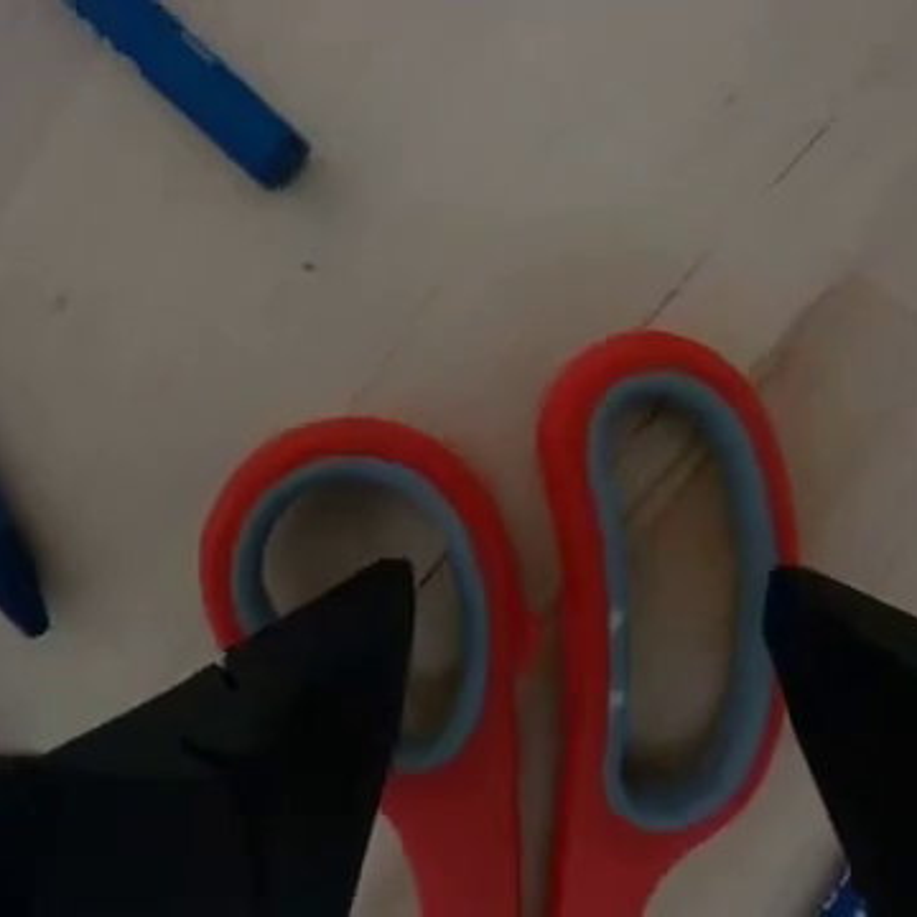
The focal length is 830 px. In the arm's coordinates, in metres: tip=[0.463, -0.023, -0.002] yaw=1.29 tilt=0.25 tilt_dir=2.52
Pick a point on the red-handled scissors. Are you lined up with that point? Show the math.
Red-handled scissors: pixel (582, 638)
Going straight down, the gripper lands at: (606, 609)
Offset right in the image ≈ -0.003 m
Offset up in the image ≈ -0.003 m
Image right, in the arm's axes = (cos(yaw), sin(yaw)) = (cos(1.29), sin(1.29)) = (0.277, 0.961)
Image up, in the arm's axes = (-sin(yaw), cos(yaw)) = (-0.961, 0.277)
Move = offset right * image right + offset up * image up = -0.003 * (0.277, 0.961) + (-0.003) * (-0.961, 0.277) = (0.002, -0.004) m
New position = tip + move = (0.463, -0.023) + (0.002, -0.004) = (0.465, -0.027) m
Distance to move = sqrt(0.002^2 + (-0.004)^2) = 0.004 m
Lined up (within 0.02 m)? 0.004 < 0.02, so yes
